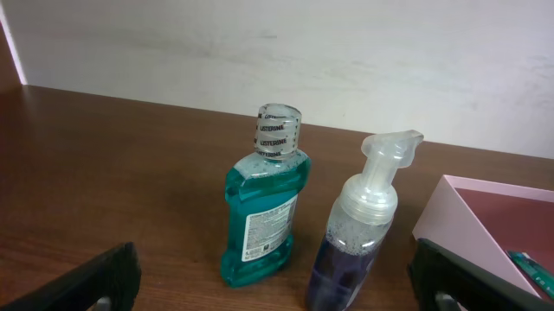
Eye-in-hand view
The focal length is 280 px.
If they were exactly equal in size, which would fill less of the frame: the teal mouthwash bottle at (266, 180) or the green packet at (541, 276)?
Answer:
The green packet.
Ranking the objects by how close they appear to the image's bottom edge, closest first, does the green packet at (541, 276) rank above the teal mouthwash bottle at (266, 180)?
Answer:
Yes.
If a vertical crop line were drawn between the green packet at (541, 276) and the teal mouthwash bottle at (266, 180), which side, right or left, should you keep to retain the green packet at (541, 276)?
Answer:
Right.
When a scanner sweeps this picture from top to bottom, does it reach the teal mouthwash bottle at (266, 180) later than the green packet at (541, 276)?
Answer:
No.
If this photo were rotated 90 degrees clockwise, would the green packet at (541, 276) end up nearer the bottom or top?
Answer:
Bottom.
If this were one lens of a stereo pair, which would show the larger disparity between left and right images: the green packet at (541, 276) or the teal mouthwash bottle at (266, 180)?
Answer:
The teal mouthwash bottle.
